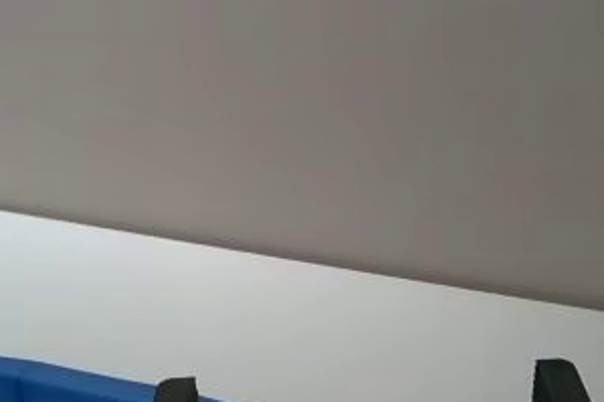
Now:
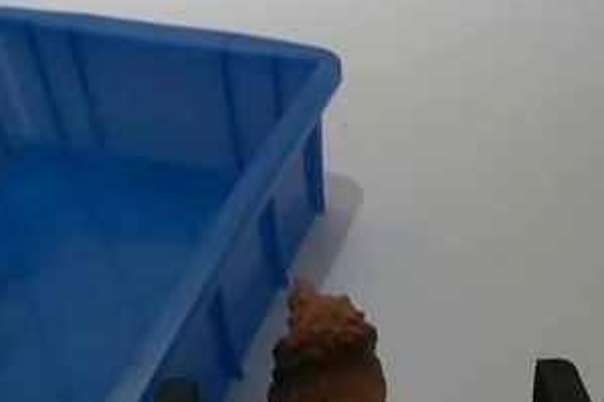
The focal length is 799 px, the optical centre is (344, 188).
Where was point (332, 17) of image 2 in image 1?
[275, 338]
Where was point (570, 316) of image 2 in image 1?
out of view
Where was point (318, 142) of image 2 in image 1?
out of view
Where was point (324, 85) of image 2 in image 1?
out of view
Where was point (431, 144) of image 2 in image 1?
out of view
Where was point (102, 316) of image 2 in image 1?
out of view
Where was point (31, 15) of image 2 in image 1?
out of view
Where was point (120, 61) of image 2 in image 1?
out of view
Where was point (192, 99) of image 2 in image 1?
out of view
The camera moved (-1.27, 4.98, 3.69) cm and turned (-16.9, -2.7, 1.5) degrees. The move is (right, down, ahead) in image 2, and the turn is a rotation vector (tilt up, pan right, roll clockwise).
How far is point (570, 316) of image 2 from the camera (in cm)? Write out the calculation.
Same point in image 1: out of view, so can't triangulate
Depth ≈ 31.9 cm
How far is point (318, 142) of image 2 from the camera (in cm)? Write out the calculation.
Same point in image 1: out of view, so can't triangulate
Depth ≈ 33.2 cm
